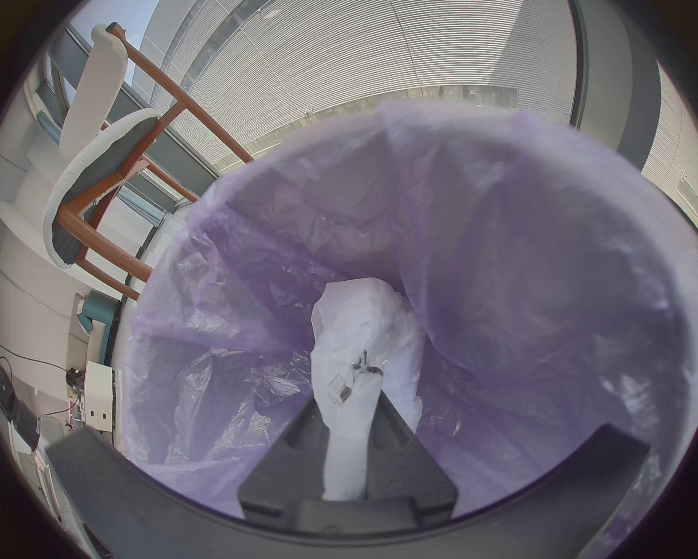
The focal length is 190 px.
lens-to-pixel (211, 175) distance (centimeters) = 78.8
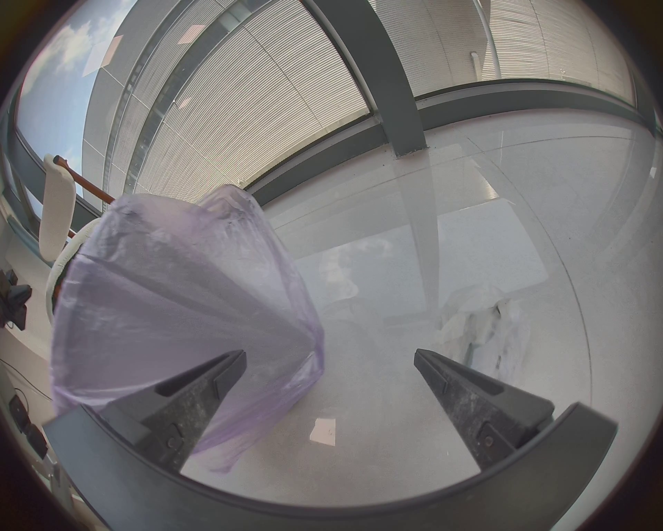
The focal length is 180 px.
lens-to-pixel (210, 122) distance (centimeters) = 36.1
